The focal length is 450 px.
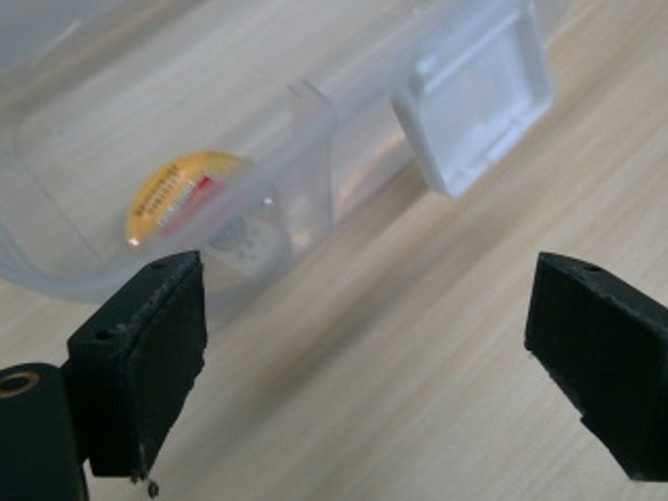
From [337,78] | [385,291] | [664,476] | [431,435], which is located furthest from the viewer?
[337,78]

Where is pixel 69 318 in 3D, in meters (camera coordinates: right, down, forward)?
(-0.126, 0.032, 0.214)

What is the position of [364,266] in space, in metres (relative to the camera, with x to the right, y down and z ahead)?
(0.015, 0.008, 0.222)

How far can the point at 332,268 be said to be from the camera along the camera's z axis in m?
0.222

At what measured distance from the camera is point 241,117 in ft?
0.832

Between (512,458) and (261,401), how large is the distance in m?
0.110

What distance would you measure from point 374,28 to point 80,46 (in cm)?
18.0

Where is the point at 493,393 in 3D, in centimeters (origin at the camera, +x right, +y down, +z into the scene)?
(7.1, 6.3, 20.1)

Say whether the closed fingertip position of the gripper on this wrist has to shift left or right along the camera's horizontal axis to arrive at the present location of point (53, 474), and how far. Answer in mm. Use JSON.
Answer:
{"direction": "left", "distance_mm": 38}

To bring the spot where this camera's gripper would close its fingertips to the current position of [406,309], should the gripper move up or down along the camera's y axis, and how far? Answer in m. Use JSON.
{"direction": "down", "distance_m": 0.021}

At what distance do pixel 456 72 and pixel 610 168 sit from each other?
136mm

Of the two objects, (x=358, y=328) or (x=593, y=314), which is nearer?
(x=593, y=314)

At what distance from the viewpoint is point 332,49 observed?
271 mm

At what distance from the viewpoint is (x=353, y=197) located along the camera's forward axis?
23.6cm

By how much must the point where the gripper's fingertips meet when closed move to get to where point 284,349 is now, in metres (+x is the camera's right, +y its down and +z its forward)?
(-0.031, 0.038, 0.095)

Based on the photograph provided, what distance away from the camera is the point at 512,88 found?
0.185 m

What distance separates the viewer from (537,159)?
243 millimetres

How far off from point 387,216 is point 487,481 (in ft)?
0.418

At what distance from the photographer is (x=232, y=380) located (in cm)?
20.4

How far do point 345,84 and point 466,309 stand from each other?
14.4 centimetres

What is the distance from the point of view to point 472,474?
0.190 metres

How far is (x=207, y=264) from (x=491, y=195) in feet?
0.488

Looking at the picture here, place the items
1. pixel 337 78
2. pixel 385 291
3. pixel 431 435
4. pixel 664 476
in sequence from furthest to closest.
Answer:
pixel 337 78
pixel 385 291
pixel 431 435
pixel 664 476

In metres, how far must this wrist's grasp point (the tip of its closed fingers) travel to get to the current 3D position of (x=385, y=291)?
0.106

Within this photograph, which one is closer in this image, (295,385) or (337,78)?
(295,385)

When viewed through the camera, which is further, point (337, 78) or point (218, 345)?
point (337, 78)

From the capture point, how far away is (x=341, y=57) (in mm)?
269
